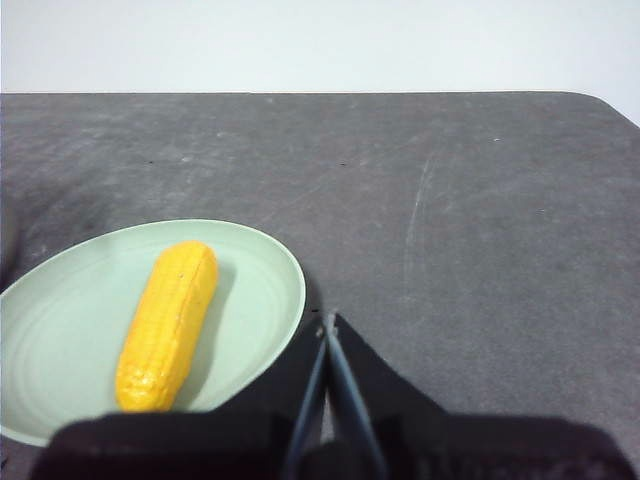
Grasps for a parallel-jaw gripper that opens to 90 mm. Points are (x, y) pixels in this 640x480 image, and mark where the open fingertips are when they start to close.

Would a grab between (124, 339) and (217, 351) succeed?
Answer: Yes

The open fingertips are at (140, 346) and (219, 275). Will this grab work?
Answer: No

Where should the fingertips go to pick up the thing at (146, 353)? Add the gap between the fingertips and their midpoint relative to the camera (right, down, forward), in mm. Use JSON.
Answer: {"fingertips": [[119, 324], [236, 323]], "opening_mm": 76, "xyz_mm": [-97, 55, 292]}

